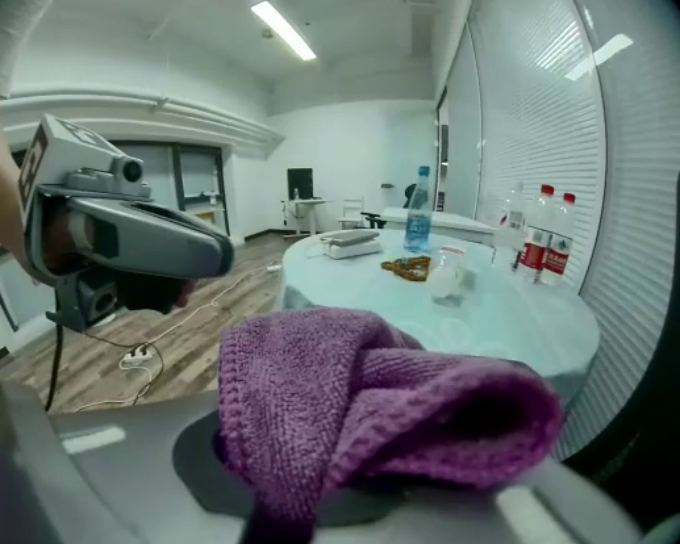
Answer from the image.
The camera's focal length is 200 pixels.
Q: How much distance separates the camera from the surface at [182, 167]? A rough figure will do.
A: About 239 cm from the camera.
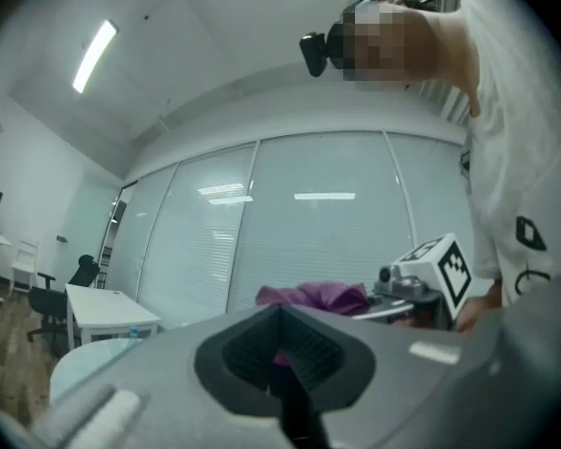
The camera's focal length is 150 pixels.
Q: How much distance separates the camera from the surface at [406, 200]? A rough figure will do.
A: About 79 cm from the camera.
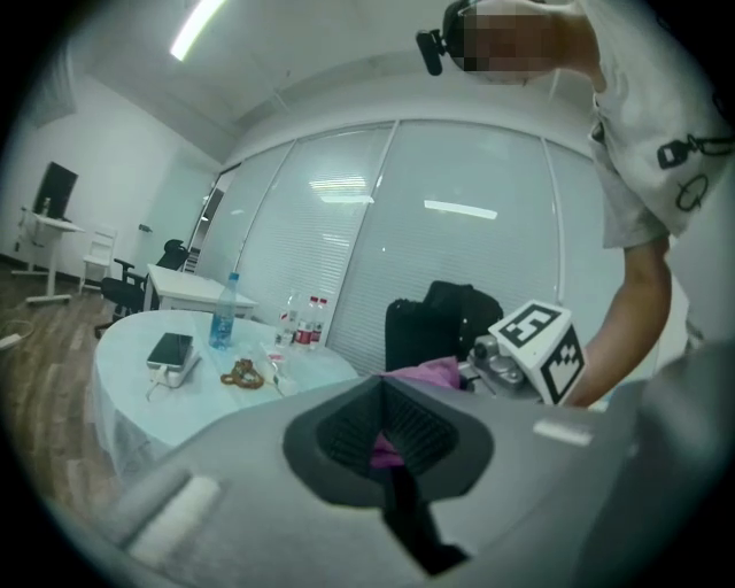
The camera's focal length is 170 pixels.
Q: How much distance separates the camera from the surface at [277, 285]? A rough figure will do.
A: About 112 cm from the camera.
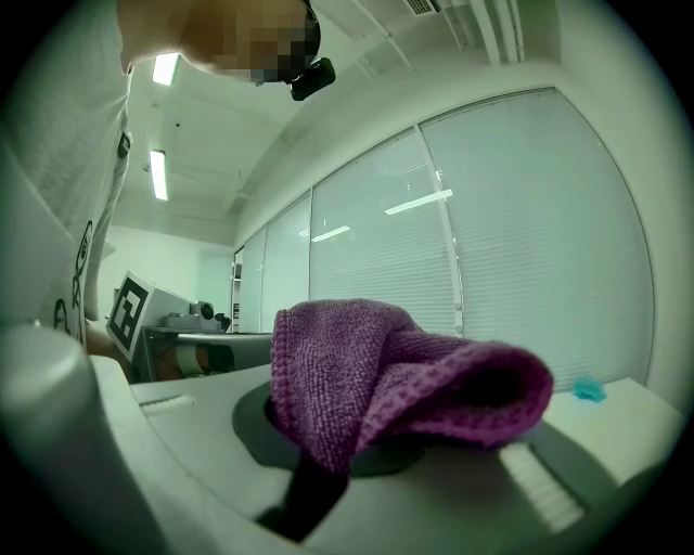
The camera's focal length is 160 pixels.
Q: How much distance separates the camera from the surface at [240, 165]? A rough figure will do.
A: About 225 cm from the camera.
